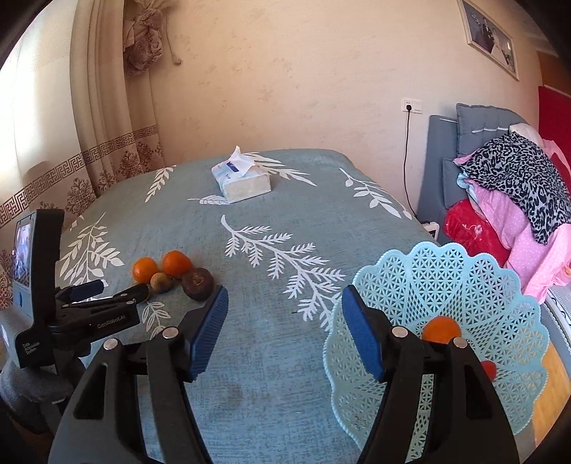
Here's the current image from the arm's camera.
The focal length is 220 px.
- sensor-to-spot at pixel column 282, row 139 distance: 112.9 cm
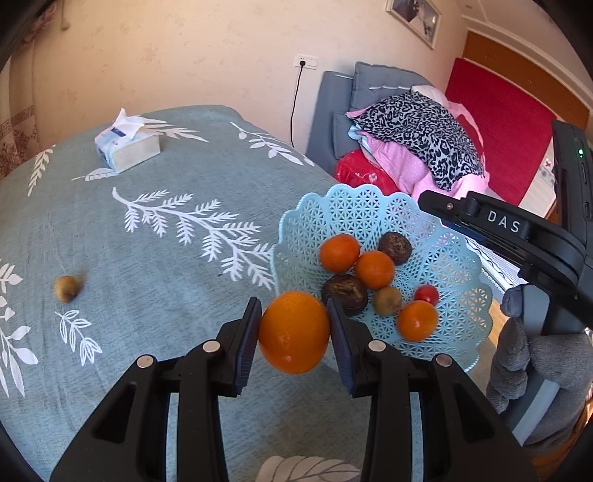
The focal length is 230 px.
- sensor-to-spot at pixel column 480, row 154 distance: 139.6 cm
